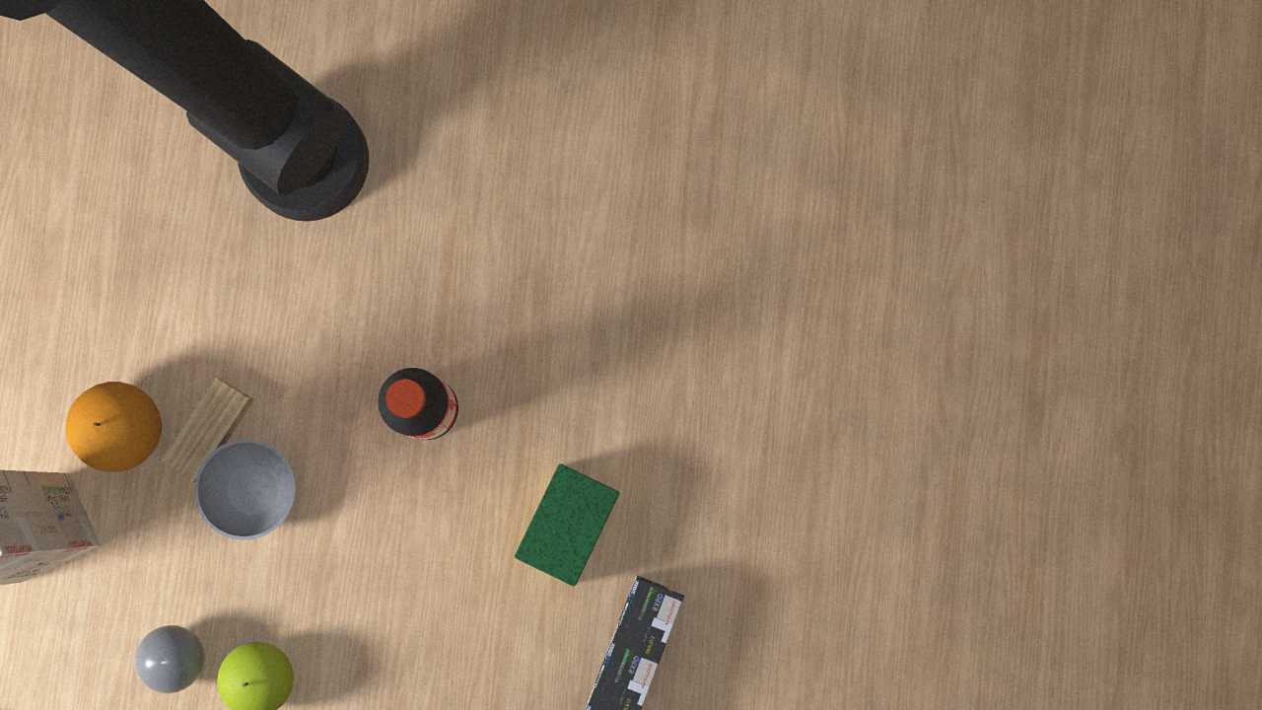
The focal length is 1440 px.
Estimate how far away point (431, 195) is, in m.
1.289
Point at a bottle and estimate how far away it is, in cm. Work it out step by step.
Position in the image: (417, 404)
Endpoints: (403, 434), (432, 374)
Apparent span = sqrt((432 - 403)^2 + (434 - 374)^2) = 67 px
True span: about 5.3 cm
Distance = focal length * true span / apparent span = 1440 * 5.3 / 67 = 113.9 cm
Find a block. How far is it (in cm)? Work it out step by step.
Position in the image: (207, 427)
Endpoints: (179, 471), (235, 388)
Apparent span = sqrt((235 - 179)^2 + (471 - 388)^2) = 100 px
True span: about 8.6 cm
Distance = focal length * true span / apparent span = 1440 * 8.6 / 100 = 123.8 cm
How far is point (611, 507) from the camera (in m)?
1.222
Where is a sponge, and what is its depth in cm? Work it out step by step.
Position in the image: (567, 525)
Endpoints: (544, 571), (589, 477)
Apparent span = sqrt((589 - 544)^2 + (571 - 477)^2) = 104 px
True span: about 8.8 cm
Distance = focal length * true span / apparent span = 1440 * 8.8 / 104 = 121.8 cm
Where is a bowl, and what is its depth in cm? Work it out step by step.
Position in the image: (245, 489)
Endpoints: (209, 525), (280, 453)
Apparent span = sqrt((280 - 209)^2 + (525 - 453)^2) = 101 px
True span: about 8.5 cm
Distance = focal length * true span / apparent span = 1440 * 8.5 / 101 = 121.2 cm
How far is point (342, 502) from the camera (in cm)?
126.2
